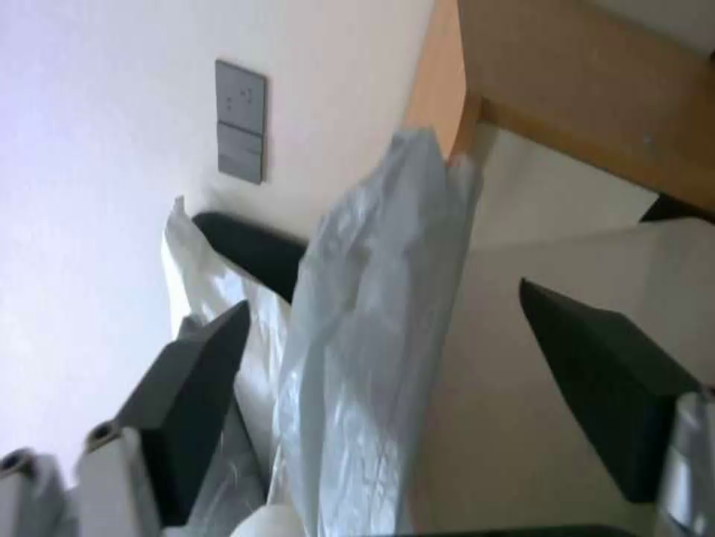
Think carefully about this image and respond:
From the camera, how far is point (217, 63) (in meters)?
0.60

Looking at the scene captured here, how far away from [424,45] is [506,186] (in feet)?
1.00

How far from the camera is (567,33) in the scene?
37.5 cm

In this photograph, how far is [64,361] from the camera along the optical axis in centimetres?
117.1

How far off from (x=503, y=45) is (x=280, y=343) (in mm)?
520

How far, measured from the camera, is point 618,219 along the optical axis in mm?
288

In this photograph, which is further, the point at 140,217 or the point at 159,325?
the point at 159,325

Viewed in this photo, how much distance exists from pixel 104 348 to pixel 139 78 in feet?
2.50

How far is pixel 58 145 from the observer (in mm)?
717

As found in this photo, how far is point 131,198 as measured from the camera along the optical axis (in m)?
0.77

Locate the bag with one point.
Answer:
[358, 389]

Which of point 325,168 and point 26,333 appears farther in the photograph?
point 26,333

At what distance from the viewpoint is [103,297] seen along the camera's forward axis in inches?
38.00

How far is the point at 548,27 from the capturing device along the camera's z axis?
0.37 metres

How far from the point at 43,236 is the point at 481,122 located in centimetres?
103.3

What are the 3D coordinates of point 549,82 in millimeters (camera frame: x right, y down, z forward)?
(154, -113, 291)

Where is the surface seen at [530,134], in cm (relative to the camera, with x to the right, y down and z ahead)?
(12.4, -7.3, 26.0)

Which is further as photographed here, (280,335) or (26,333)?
(26,333)
